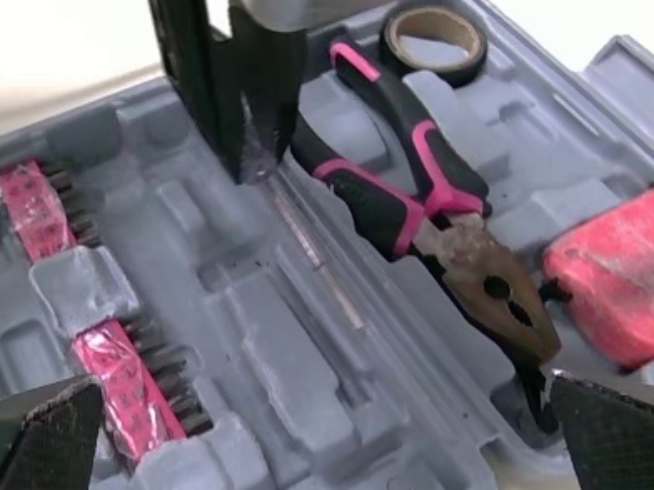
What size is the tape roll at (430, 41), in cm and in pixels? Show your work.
True size ≈ 4.3 cm
Endpoints: (384, 29), (484, 56)
Apparent size = √((484 − 384)² + (56 − 29)²) = 104 px
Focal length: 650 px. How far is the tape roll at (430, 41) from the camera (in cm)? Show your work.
Distance = focal length × true size ÷ apparent size = 650 × 4.3 ÷ 104 = 26.9 cm
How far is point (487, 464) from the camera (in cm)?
19.6
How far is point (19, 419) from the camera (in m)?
0.075
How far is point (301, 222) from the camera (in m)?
0.221
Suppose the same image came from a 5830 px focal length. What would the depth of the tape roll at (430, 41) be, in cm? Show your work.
Distance = focal length × true size ÷ apparent size = 5830 × 4.3 ÷ 104 = 241.0 cm
